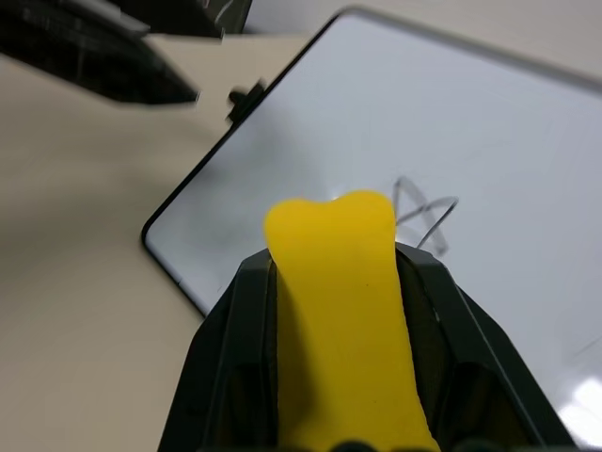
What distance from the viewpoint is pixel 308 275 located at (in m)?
0.085

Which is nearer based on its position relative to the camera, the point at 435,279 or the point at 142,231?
the point at 435,279

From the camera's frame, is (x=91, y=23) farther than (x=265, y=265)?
Yes

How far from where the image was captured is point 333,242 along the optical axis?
0.289 feet

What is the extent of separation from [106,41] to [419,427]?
13.8cm

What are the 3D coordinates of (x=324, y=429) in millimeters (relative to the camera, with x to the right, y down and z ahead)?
(6, 41, 73)

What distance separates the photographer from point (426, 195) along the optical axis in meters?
0.203

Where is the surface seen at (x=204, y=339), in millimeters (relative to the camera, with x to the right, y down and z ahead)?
(-16, 20, 65)

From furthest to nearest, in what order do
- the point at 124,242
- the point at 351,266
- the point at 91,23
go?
1. the point at 124,242
2. the point at 91,23
3. the point at 351,266

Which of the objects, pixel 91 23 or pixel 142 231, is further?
pixel 142 231

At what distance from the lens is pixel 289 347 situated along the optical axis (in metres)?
0.081

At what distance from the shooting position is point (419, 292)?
0.077 m

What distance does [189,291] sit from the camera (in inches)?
9.00

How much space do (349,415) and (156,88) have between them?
129mm

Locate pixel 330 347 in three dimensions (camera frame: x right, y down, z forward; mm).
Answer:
(7, 26, 80)

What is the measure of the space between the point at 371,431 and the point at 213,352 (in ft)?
0.117

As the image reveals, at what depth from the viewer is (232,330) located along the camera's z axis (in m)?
0.066

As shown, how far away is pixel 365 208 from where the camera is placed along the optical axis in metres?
0.093

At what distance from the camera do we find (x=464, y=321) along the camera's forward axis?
6.6 centimetres

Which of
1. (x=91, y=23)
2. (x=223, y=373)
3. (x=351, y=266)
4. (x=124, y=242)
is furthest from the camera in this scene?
(x=124, y=242)

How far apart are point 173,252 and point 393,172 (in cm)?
14.8

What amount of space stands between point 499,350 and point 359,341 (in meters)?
0.028
